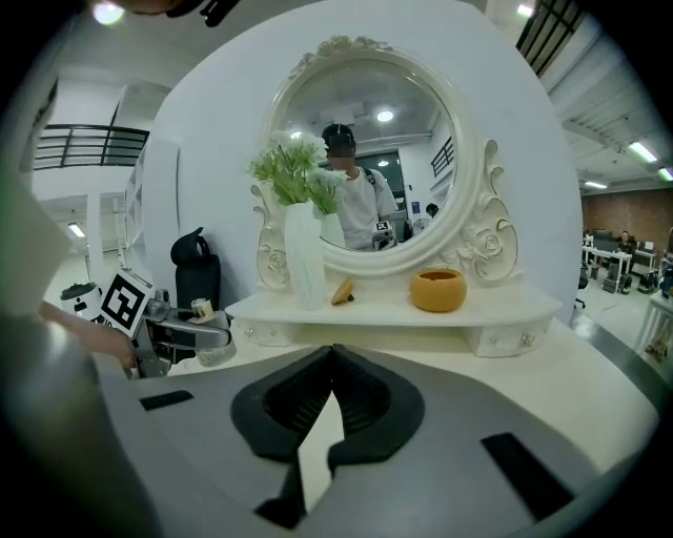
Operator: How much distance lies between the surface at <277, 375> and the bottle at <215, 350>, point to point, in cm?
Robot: The distance is about 18.8 cm.
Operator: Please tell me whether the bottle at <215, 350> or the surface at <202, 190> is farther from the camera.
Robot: My answer is the surface at <202, 190>.
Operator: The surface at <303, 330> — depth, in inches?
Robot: 14.5 in from the camera.
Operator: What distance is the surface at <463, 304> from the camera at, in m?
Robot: Roughly 0.236 m from the viewpoint.
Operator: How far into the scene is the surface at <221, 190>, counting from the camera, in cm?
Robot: I'd say 56.6 cm.
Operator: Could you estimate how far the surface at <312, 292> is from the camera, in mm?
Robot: That's 305 mm.
